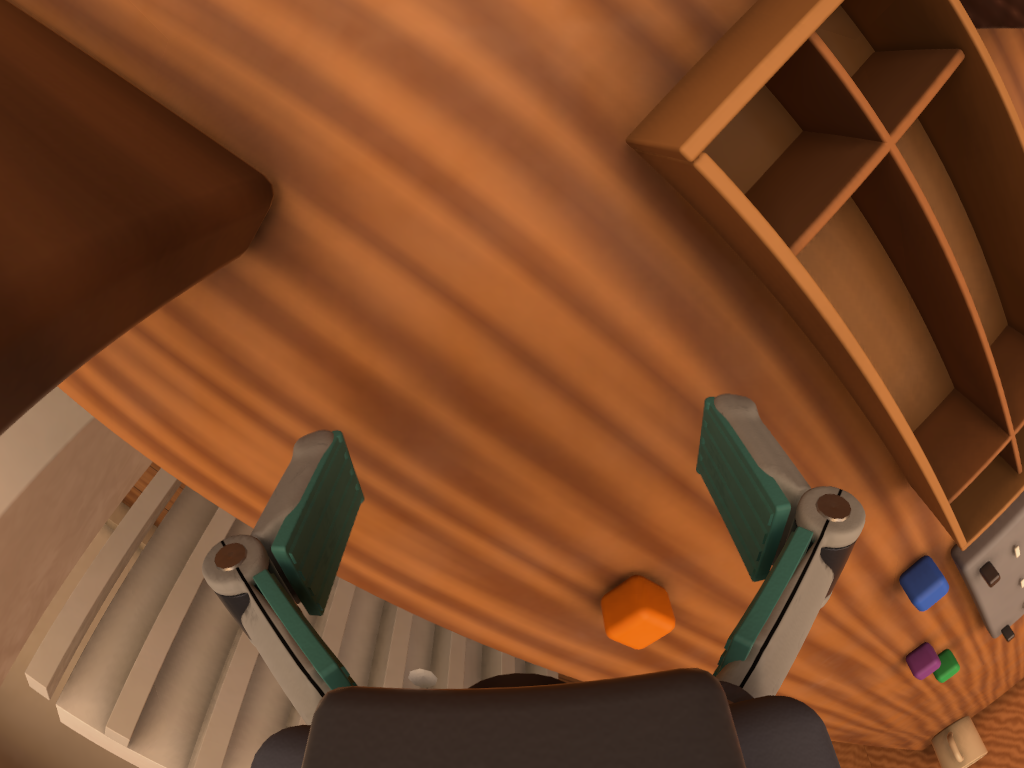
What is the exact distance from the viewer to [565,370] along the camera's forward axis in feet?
0.549

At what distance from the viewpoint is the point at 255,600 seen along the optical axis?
8.1 centimetres

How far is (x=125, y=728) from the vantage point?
0.448m

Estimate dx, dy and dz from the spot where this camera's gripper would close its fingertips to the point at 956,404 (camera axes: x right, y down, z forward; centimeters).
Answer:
(19.1, -0.9, 2.8)

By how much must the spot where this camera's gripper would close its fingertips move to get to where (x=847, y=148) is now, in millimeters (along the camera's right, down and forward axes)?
(82, -78, -35)

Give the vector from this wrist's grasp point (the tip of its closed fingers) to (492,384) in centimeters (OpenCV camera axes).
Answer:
(-1.0, -1.8, 3.4)

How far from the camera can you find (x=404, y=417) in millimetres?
176

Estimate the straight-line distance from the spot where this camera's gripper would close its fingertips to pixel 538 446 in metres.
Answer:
0.048

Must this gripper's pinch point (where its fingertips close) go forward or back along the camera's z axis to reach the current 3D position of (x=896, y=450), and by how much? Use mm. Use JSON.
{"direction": "forward", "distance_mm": 23}

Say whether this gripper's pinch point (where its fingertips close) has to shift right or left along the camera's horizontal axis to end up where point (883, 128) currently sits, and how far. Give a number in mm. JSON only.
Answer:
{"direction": "right", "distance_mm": 84}

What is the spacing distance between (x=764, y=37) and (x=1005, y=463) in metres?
0.216

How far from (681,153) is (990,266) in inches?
6.68

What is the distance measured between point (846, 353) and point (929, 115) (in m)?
0.093

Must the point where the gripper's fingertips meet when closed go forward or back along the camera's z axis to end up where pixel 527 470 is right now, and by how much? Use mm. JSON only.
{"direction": "forward", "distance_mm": 52}

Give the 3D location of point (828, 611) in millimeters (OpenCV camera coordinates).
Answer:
(194, 140, 249)

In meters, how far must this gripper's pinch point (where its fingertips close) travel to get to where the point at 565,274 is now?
0.055

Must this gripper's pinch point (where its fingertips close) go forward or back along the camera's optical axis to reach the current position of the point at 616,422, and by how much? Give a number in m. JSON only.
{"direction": "forward", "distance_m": 0.042}

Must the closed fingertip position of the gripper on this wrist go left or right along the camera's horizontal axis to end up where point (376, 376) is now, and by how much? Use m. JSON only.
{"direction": "left", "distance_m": 0.049}

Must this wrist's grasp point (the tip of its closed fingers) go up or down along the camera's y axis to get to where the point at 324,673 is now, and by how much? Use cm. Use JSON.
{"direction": "down", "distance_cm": 2.8}

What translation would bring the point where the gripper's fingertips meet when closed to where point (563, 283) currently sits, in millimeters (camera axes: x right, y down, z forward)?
(12, -49, 18)
